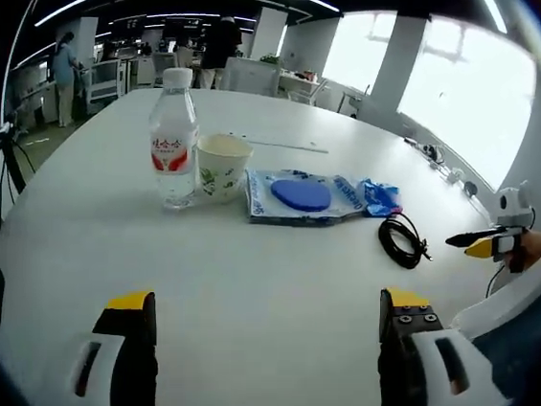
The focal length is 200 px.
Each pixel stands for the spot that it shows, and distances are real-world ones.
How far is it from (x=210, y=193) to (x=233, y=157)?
2.66 inches

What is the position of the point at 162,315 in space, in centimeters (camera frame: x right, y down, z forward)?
(-10.3, 10.8, 15.1)

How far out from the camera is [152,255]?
0.196 meters

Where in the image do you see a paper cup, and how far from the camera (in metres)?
(222, 167), 0.240 metres

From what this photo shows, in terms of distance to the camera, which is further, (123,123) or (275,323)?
(123,123)

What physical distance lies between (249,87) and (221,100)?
876 mm

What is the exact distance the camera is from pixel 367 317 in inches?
7.72

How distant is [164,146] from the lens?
0.190 m

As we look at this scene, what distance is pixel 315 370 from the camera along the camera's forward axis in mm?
142

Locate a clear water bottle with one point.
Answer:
[175, 140]

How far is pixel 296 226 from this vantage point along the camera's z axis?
0.289 meters

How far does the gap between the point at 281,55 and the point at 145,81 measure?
401.9 centimetres

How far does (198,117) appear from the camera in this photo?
53.1 cm

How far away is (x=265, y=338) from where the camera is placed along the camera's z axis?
162 millimetres

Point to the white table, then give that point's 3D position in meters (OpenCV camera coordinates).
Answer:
(243,283), at (-0.029, 0.087, 0.203)

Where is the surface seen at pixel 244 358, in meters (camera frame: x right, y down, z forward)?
(-0.023, 0.140, 0.142)

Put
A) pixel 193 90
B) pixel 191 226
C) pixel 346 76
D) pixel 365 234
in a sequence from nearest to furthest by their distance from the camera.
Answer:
pixel 191 226 < pixel 365 234 < pixel 193 90 < pixel 346 76

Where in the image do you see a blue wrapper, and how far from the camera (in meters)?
[379,197], 0.392 meters

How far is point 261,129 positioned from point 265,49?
17.978 ft

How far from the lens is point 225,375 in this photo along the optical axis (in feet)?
0.409

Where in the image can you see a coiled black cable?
[402,240]

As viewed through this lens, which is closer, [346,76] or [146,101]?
[146,101]
